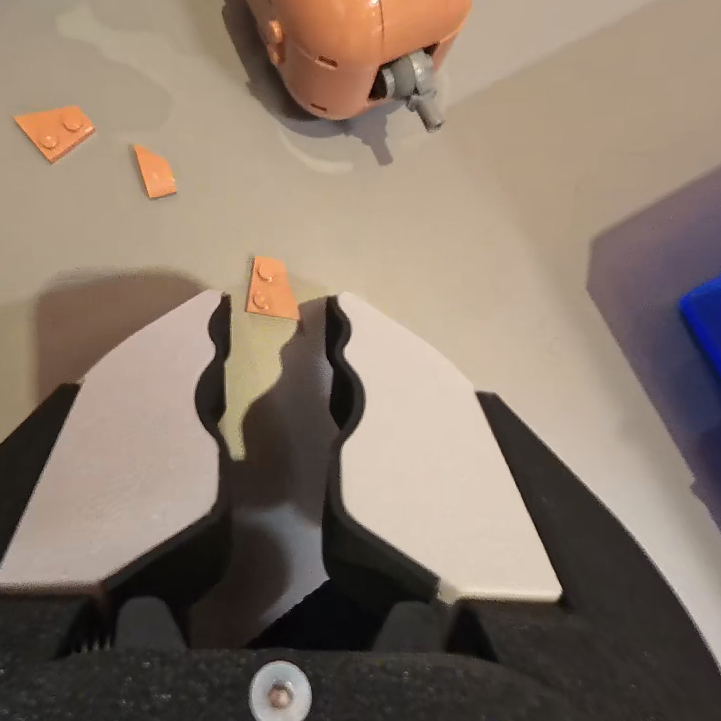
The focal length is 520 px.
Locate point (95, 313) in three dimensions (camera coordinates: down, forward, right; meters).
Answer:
(-0.014, 0.135, -0.075)

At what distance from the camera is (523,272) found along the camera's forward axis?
16.5 cm

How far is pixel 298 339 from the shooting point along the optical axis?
0.488 feet

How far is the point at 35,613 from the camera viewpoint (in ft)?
0.186

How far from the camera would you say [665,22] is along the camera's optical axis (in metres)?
0.179

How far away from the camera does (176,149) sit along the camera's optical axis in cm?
14.2

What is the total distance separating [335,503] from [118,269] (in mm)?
100

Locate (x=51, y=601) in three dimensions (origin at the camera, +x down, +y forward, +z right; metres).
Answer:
(0.028, 0.058, -0.037)

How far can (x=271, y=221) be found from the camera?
148 millimetres

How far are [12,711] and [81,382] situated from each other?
0.178 feet

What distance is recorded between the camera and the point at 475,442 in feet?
0.293

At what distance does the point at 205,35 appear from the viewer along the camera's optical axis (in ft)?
0.474

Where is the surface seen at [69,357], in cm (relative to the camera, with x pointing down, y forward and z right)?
(-0.1, 13.4, -8.1)

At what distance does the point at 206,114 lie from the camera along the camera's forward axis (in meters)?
0.144
